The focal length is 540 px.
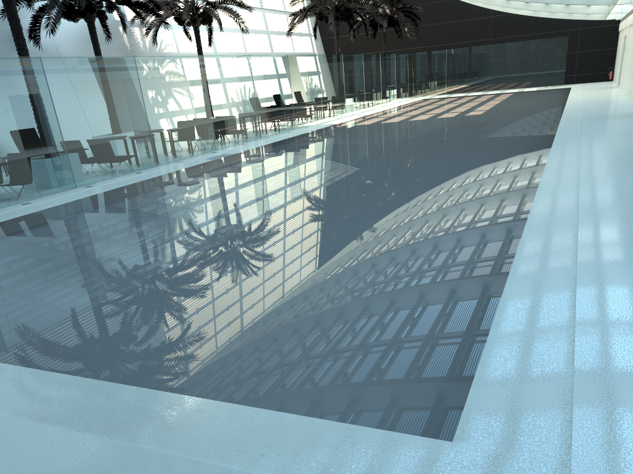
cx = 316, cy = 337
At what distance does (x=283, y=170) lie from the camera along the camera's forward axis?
1210 cm

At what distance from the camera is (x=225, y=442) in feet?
9.72

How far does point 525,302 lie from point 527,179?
5.22 metres

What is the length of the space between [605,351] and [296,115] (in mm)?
20098

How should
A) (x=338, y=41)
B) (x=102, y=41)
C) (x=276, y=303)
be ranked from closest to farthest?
(x=276, y=303) < (x=102, y=41) < (x=338, y=41)

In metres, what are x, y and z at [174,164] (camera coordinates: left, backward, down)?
(3.82, -14.50, -4.65)

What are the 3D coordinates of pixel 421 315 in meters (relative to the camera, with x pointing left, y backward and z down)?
(-0.84, -4.29, -0.17)

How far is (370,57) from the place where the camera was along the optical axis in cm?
2808

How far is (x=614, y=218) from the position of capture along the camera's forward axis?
6123 mm

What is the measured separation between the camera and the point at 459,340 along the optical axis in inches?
152

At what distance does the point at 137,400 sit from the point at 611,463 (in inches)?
107

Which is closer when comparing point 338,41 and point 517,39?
point 338,41

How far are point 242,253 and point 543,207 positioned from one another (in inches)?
156

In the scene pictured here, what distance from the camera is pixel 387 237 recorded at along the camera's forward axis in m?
6.39

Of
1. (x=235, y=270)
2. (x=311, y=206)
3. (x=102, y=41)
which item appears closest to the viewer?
(x=235, y=270)

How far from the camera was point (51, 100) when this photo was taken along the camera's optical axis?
446 inches

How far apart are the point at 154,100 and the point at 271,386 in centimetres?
1301

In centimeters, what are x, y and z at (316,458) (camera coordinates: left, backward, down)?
(0, -277, 63)

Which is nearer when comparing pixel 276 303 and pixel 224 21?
pixel 276 303

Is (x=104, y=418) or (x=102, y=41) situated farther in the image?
(x=102, y=41)

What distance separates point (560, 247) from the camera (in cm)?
545

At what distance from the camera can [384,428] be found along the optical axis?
298 centimetres

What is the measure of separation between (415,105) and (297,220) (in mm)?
24367
